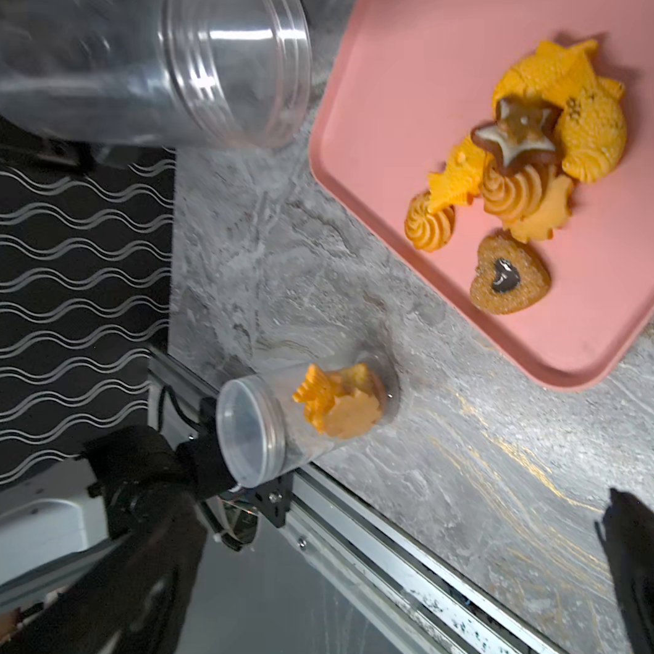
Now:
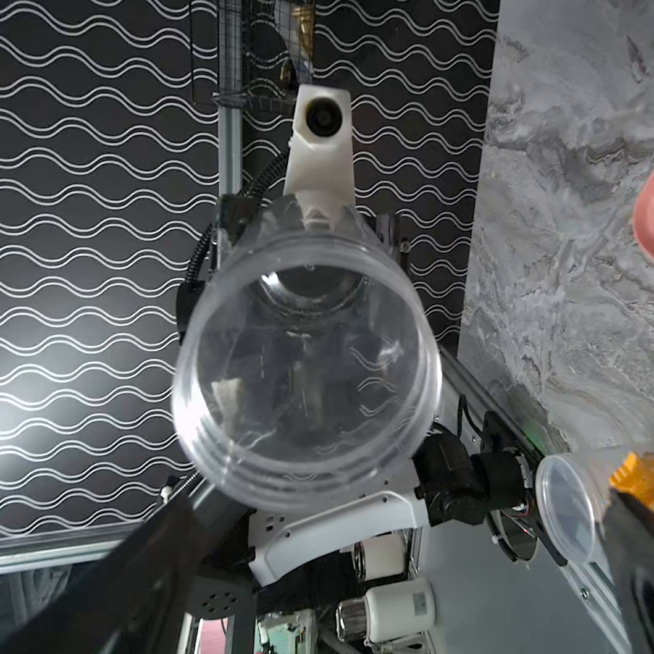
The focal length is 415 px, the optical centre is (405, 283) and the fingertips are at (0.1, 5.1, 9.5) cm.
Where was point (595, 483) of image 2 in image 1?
[274, 401]
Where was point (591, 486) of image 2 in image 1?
[270, 405]
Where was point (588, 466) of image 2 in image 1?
[268, 385]
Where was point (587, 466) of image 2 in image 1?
[267, 385]
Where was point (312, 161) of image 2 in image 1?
out of view
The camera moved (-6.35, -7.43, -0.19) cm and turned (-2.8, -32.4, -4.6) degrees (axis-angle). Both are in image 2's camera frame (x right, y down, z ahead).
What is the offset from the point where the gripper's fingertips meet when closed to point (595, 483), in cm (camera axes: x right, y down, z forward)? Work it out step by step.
Same point in image 1: (274, 401)
Lens distortion: small
Corrected for the turn = (274, 401) rotated by (2.8, 32.4, 4.6) degrees = (507, 376)
Disparity in y = 376 − 483 = -107 px
Pixels from centre = 376 − 283 = 93 px
Depth = (focal length × move down − pixels from centre × move ahead) / disparity = (415 × (-7.43) − 93 × (-0.19)) / (-107) = (-3083.45 − (-17.67)) / (-107) = -3065.78 / (-107) = 28.7 cm
Right of the camera ≈ 13.1 cm
Down from the camera ≈ 12.9 cm
Offset = (right, down, depth) − fingertips = (13.1, 12.9, 28.7) − (0.1, 5.1, 9.5) = (13.0, 7.8, 19.2) cm
If I closed now, would that point be between the fingertips? no
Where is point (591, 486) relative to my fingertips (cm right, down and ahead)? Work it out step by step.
Same point in image 1: (270, 405)
Lens distortion: small
Corrected for the turn = (270, 405) rotated by (2.8, 32.4, 4.6) degrees = (503, 379)
Disparity in y = 379 − 486 = -107 px
Pixels from centre = 379 − 283 = 96 px
Depth = (focal length × move down − pixels from centre × move ahead) / disparity = (415 × (-7.43) − 96 × (-0.19)) / (-107) = (-3083.45 − (-18.24)) / (-107) = -3065.21 / (-107) = 28.6 cm
Right of the camera ≈ 12.9 cm
Down from the camera ≈ 13.1 cm
Offset = (right, down, depth) − fingertips = (12.9, 13.1, 28.6) − (0.1, 5.1, 9.5) = (12.8, 8.0, 19.1) cm
If I closed now, would that point be between the fingertips? no
